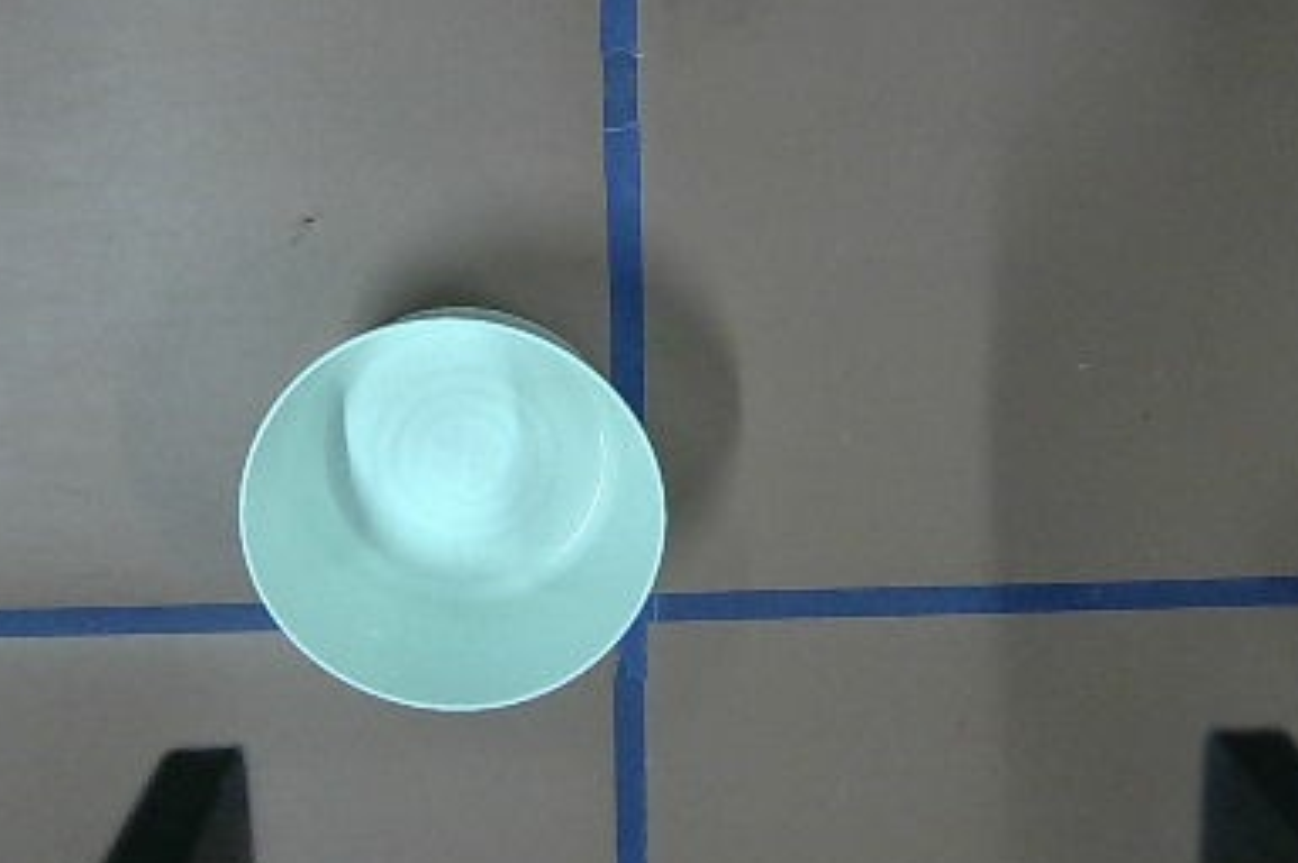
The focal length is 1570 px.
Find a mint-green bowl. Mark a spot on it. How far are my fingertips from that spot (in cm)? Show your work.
Where the fingertips would meet: at (715, 773), depth ≈ 16.0 cm
Mint-green bowl: at (453, 514), depth ≈ 48.2 cm
Ahead = object depth − fingertip depth = 48.2 − 16.0 = 32.2 cm
Right of the fingertips ≈ -5.7 cm
Down from the fingertips ≈ 3.6 cm
Straight-line distance = √(ahead² + right² + down²) = √(32.2² + (-5.7)² + 3.6²) = 32.9 cm
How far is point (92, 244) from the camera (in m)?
0.461
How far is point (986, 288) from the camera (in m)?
0.465
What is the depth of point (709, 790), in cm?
50.8
